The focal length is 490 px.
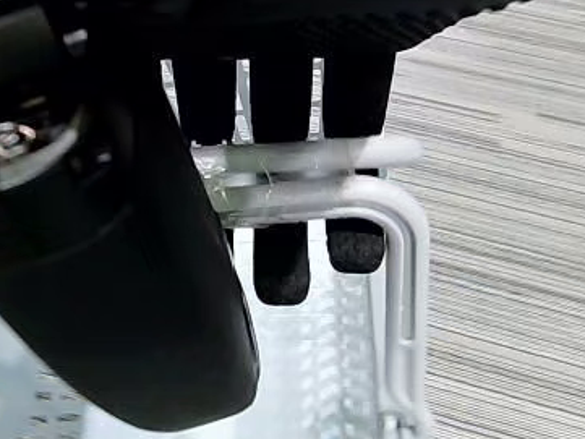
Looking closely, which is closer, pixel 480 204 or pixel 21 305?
pixel 21 305

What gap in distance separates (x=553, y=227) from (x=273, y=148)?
82.8 cm

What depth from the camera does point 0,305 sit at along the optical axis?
6.0cm

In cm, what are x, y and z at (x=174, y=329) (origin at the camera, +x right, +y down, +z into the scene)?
(-1.7, 1.6, 7.0)

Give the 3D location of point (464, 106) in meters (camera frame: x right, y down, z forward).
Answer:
(0.316, -0.211, 0.942)

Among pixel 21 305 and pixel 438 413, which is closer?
pixel 21 305

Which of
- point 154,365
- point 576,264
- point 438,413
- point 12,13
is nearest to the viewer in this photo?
point 12,13

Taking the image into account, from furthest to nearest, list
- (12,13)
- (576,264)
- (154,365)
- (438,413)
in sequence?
(576,264), (438,413), (154,365), (12,13)

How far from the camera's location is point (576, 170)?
0.885 m

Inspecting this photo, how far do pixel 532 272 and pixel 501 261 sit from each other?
0.045m

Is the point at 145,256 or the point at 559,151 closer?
the point at 145,256

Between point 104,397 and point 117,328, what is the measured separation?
1.9 centimetres

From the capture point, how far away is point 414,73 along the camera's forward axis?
975 millimetres

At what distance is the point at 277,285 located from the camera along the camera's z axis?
0.429 feet

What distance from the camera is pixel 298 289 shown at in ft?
0.441

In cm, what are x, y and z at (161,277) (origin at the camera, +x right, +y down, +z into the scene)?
(-1.8, 0.8, 6.5)

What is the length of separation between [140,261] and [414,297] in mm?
75

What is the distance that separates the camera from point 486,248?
0.776 meters

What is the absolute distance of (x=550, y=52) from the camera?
1.052 metres

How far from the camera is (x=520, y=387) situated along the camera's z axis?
66.7 centimetres

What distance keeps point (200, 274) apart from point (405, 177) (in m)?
0.794

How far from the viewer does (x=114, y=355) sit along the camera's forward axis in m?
0.069

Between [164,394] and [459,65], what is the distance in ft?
3.413
